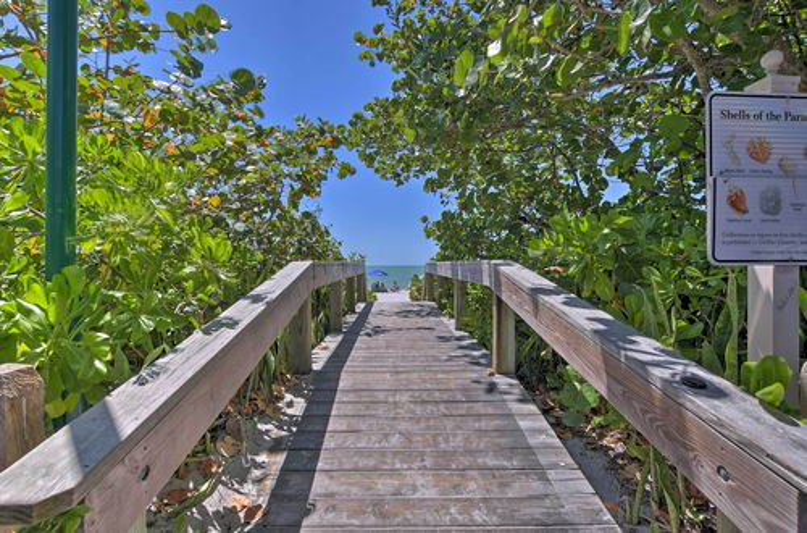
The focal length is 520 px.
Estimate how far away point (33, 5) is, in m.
2.675
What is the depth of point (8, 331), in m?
1.581
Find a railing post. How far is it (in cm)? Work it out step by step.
Location: (504, 338)
Edge pixels: (494, 293), (504, 373)
Span in pixels = √((504 − 494)² + (373 − 293)²) = 81 px
Real span ≈ 61.9 cm
Distance from the camera = focal length × real span ÷ span in pixels = 520 × 61.9 ÷ 81 = 397.4 cm
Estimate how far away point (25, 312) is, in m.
1.587
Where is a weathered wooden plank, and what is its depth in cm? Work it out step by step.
Location: (430, 485)
Edge pixels: (275, 485), (588, 485)
Span in pixels = 588 − 275 = 313 px
Real span ≈ 153.1 cm
Distance from the camera = focal length × real span ÷ span in pixels = 520 × 153.1 ÷ 313 = 254.4 cm
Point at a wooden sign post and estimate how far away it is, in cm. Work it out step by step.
Location: (775, 276)
Edge pixels: (775, 50), (788, 402)
Span in pixels = √((788 − 775)² + (402 − 50)²) = 352 px
Real span ≈ 119.3 cm
Distance from the camera = focal length × real span ÷ span in pixels = 520 × 119.3 ÷ 352 = 176.2 cm
